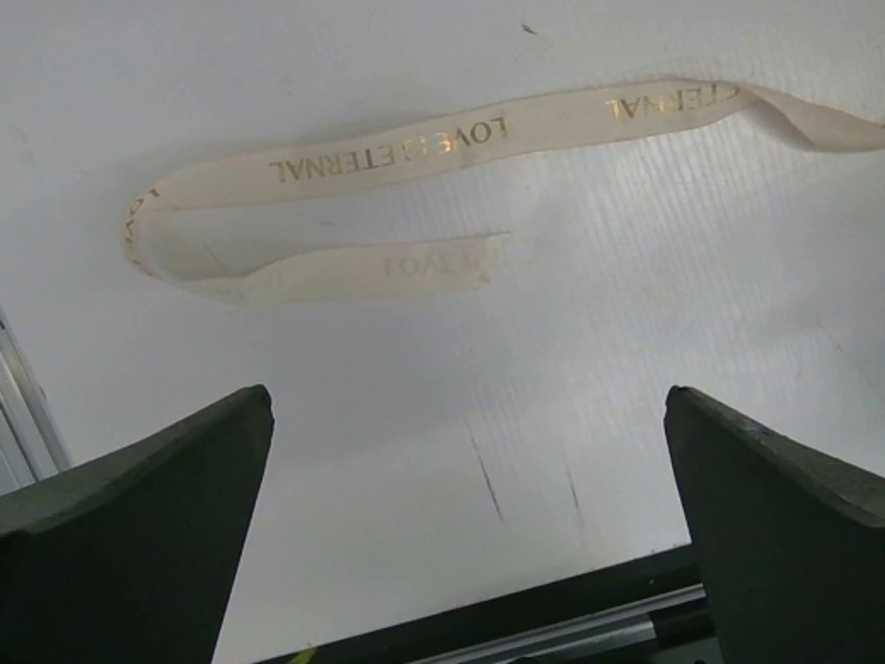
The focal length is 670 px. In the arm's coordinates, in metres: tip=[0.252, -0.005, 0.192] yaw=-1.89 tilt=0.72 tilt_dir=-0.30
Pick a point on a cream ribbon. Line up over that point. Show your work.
Cream ribbon: pixel (657, 108)
Spot straight below the gripper: (476, 298)
Offset right in the picture ≈ 0.082 m
Offset up in the picture ≈ 0.087 m
Picture right, in the arm's axes = (cos(yaw), sin(yaw)) = (cos(-1.89), sin(-1.89)) = (-0.314, -0.949)
Picture up, in the arm's axes = (-sin(yaw), cos(yaw)) = (0.949, -0.314)
Move = offset right * picture right + offset up * picture up = 0.082 * (-0.314, -0.949) + 0.087 * (0.949, -0.314) = (0.057, -0.105) m
New position = tip + move = (0.252, -0.005) + (0.057, -0.105) = (0.309, -0.110) m
Distance to move = sqrt(0.057^2 + (-0.105)^2) = 0.119 m
Lined up to begin with (within 0.02 m)? 0.119 >= 0.02, so no
